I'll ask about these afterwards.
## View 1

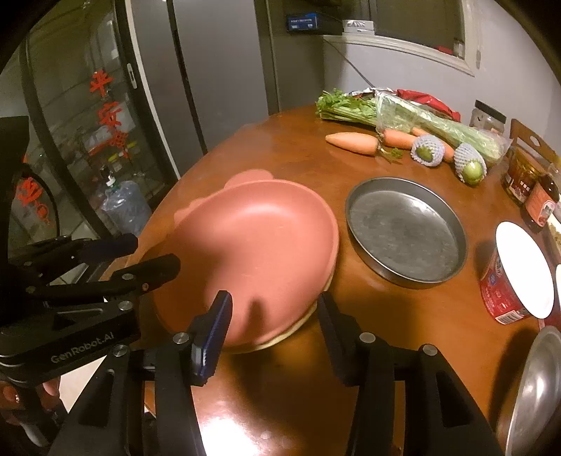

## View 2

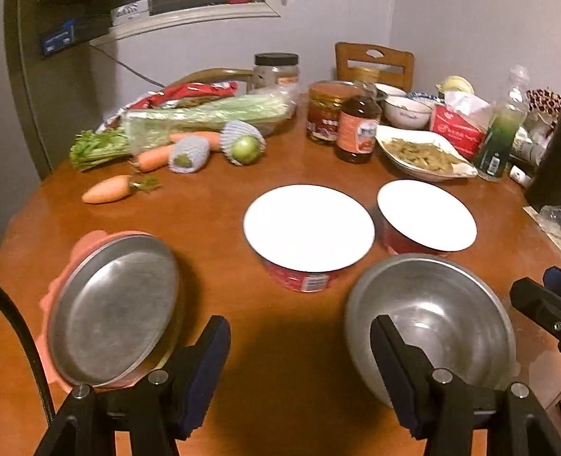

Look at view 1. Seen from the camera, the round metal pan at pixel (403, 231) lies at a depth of 0.196 meters.
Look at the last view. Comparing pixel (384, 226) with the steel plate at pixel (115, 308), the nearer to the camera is the steel plate at pixel (115, 308).
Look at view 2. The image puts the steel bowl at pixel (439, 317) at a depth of 0.217 meters.
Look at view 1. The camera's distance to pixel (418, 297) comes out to 0.152 meters.
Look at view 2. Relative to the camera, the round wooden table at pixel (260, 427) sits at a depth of 0.160 meters.
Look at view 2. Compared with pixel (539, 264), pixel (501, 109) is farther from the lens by 0.074 meters.
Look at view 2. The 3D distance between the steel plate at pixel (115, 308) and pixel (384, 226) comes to 0.266 meters.
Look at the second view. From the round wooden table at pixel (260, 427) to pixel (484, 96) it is 1.181 meters.
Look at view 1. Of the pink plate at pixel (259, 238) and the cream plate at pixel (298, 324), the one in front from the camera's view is the cream plate.
